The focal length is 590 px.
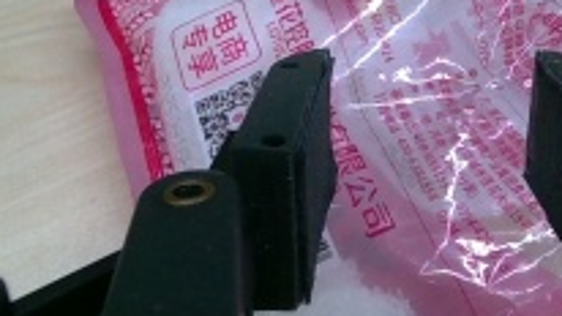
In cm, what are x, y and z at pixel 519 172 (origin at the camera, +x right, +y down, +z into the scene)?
(6.4, 0.4, 15.3)

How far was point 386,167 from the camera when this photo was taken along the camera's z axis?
152 millimetres

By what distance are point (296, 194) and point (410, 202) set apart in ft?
0.235

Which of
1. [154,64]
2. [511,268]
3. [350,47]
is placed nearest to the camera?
[511,268]

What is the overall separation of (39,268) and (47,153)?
0.036 meters

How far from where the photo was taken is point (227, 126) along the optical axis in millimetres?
167

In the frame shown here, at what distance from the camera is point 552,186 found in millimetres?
94

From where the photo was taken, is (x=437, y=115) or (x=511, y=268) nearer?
(x=511, y=268)

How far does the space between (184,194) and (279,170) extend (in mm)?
12

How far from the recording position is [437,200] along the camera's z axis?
0.493ft

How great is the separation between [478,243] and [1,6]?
0.595 feet

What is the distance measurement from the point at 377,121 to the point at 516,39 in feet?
0.182

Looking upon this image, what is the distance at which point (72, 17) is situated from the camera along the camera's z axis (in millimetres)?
222

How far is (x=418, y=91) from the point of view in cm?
16.5

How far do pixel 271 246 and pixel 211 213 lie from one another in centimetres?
1.5

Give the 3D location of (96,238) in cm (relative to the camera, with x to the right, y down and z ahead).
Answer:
(-5.0, 2.2, 18.1)

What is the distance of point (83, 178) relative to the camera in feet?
0.625

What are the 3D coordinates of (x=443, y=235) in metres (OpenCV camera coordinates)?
(0.041, 0.020, 0.146)

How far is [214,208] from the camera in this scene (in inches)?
2.95

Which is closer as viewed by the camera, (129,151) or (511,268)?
(511,268)

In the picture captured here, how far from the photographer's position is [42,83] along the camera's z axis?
207 millimetres

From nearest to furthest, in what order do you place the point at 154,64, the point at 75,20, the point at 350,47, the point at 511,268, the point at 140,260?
the point at 140,260 → the point at 511,268 → the point at 350,47 → the point at 154,64 → the point at 75,20
